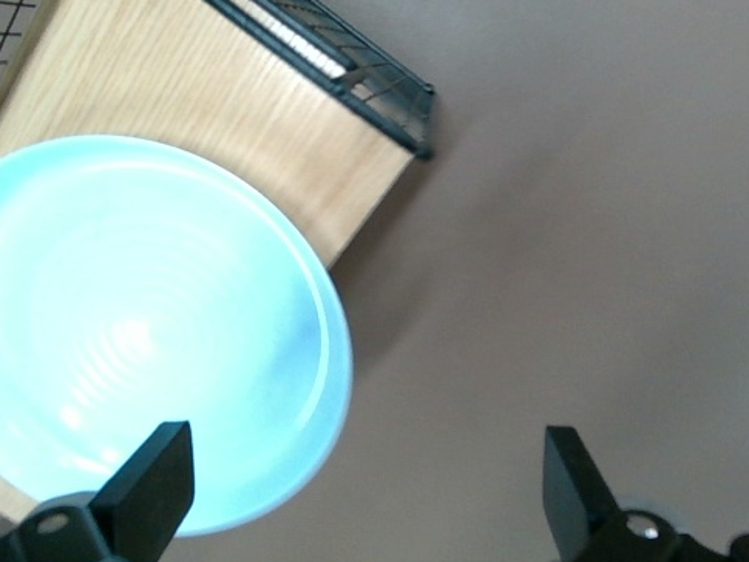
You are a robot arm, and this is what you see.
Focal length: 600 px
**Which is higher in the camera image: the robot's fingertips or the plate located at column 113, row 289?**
The plate located at column 113, row 289

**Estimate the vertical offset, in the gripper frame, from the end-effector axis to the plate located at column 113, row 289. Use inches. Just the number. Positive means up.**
+0.8

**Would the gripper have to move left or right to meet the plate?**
left

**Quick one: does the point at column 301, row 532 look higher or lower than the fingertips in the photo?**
Lower

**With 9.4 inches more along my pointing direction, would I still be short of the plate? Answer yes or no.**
No

